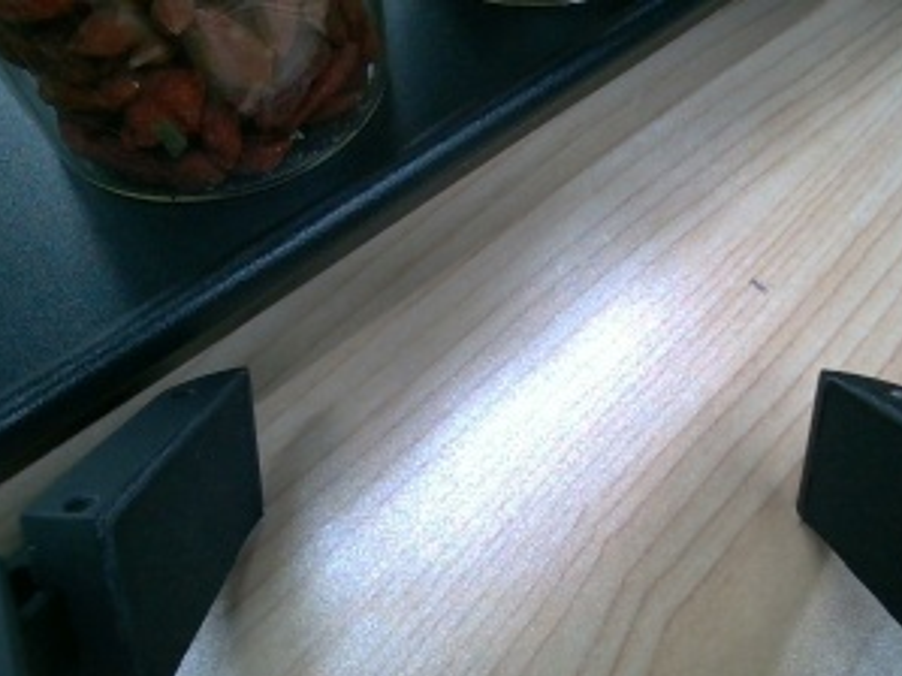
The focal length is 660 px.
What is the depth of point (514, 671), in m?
0.091
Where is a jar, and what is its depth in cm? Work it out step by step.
Position in the image: (191, 98)
Edges: (19, 99), (378, 99)
Size in pixels = 378 − 19 = 359 px
Actual size ≈ 5.8 cm
Depth = focal length × actual size / size in pixels = 660 × 5.8 / 359 = 10.7 cm
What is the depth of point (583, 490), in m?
0.103
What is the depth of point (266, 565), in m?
0.098
